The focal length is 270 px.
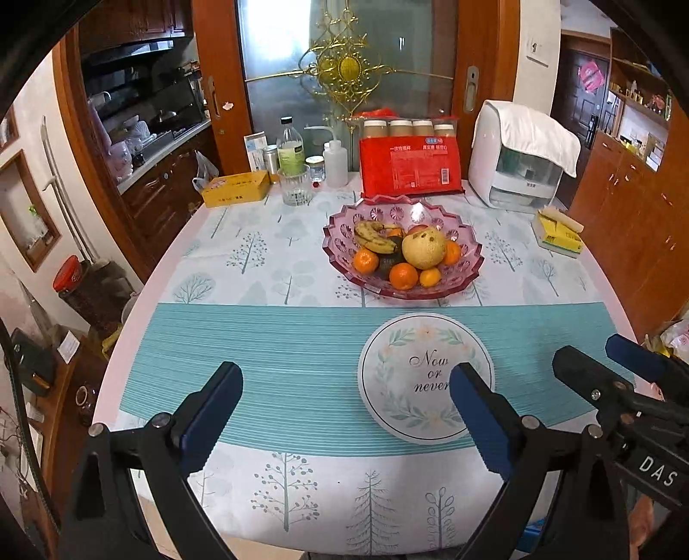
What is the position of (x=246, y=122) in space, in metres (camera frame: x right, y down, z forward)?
(-0.291, -0.513, 0.642)

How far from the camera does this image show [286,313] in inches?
16.54

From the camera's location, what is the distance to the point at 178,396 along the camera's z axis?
12.67 inches

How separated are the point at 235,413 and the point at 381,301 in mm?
284

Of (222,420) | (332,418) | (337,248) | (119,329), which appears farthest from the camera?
(119,329)

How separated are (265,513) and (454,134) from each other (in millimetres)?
855

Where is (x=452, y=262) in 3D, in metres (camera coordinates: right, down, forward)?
(0.185, -0.051, 0.419)

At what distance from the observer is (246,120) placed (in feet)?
2.095

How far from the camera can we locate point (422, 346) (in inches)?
14.70

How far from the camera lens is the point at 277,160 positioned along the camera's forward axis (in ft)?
2.215

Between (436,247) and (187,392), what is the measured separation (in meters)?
0.431

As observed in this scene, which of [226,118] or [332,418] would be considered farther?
[226,118]

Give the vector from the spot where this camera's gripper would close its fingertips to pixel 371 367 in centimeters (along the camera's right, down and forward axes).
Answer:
(4.1, 7.0, 22.6)

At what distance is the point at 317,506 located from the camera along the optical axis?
0.235 meters

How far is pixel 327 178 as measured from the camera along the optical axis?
679mm

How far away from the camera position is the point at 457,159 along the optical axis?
59.4 cm

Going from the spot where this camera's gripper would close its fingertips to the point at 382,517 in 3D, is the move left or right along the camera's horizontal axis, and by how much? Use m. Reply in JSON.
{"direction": "right", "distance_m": 0.046}

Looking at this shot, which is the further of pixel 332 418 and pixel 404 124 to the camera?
pixel 404 124

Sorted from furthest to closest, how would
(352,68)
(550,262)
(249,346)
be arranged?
(352,68) → (550,262) → (249,346)

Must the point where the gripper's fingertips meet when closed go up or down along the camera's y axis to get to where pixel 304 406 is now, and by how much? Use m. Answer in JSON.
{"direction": "down", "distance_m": 0.115}

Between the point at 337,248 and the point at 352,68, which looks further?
the point at 352,68

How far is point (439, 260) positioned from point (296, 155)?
1.607 feet

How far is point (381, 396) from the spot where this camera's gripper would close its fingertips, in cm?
22.9

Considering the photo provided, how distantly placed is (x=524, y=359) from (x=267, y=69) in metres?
0.919

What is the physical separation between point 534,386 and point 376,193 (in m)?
0.526

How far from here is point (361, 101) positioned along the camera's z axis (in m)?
0.608

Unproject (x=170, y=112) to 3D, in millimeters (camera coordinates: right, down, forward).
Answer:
(-1303, -1362, 1334)
